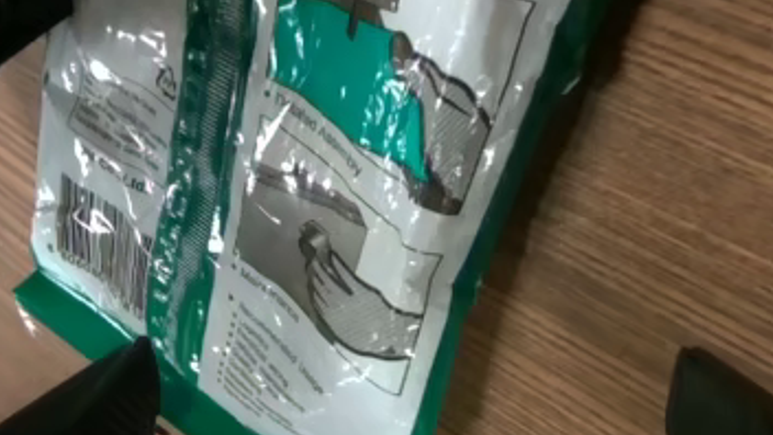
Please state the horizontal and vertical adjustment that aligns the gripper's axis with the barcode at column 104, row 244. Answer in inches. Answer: It's 3.3 inches to the left and 1.5 inches down in the gripper's frame.
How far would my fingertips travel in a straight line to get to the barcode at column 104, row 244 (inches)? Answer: That's about 5.0 inches.
